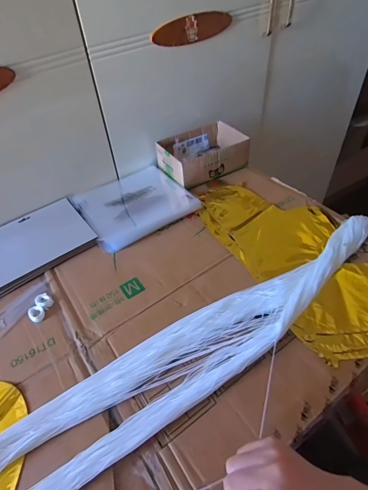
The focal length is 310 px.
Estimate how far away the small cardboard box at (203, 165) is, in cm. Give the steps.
Edge pixels: (160, 169), (249, 138)
True size ≈ 22.1 cm
Size in the image = √((249 − 160)² + (169 − 138)²) = 94 px
Distance = focal length × true size / size in the image = 310 × 22.1 / 94 = 72.9 cm
